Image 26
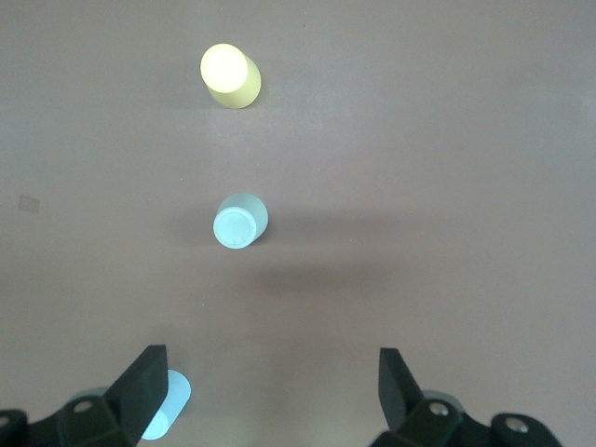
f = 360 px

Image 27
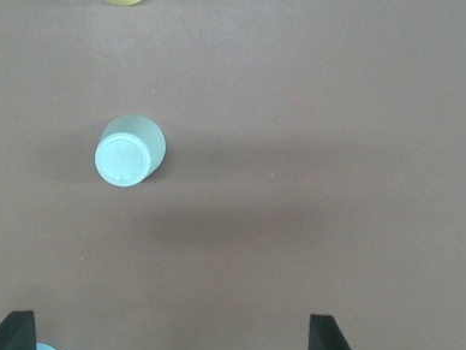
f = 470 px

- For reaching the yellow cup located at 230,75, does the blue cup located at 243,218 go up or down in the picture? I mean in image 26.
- up
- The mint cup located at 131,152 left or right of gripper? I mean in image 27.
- left
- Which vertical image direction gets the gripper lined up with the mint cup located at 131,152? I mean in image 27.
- up
